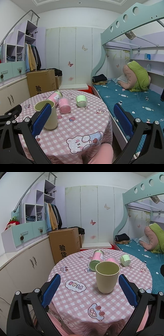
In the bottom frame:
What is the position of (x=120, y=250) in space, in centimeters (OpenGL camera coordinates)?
(71.0, 6.6, -130.7)

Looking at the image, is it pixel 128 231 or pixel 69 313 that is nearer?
pixel 69 313

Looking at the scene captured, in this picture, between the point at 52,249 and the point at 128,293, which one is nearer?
the point at 128,293

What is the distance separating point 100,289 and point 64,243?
3.398ft

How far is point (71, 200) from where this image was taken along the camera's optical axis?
148.6 centimetres

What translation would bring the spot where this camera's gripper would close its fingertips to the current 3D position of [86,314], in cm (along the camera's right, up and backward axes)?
(-0.3, -15.3, -5.5)

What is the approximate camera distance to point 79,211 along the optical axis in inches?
62.59

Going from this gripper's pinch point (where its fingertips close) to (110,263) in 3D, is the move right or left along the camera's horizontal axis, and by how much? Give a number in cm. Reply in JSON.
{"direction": "right", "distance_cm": 8.6}

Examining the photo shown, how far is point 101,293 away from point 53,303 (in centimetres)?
18.7

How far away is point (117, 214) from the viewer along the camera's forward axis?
1.51 m

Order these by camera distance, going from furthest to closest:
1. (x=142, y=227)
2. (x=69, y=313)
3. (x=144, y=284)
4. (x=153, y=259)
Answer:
(x=142, y=227), (x=153, y=259), (x=144, y=284), (x=69, y=313)

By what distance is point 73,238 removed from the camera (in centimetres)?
114.5

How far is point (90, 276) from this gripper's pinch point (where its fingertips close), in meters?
0.24

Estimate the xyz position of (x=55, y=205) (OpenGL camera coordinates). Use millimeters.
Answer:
(-625, 1071, -1401)

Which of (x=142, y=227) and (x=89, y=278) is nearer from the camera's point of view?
(x=89, y=278)

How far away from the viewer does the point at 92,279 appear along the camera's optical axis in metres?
0.34

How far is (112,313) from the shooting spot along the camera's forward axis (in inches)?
6.82

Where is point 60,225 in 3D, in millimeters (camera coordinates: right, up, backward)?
(-488, 624, -1615)

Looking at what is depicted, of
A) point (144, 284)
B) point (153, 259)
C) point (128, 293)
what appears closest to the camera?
point (128, 293)

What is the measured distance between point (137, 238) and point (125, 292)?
211.0 centimetres

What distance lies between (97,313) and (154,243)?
1525 mm

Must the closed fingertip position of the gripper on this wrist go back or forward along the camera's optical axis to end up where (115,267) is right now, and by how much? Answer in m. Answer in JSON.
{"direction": "forward", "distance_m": 0.115}

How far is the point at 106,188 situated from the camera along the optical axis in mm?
1255

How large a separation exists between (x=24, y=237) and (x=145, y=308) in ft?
3.61

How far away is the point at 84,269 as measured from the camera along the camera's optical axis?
41.2 cm

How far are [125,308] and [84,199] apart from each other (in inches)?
75.32

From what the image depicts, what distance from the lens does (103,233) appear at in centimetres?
174.5
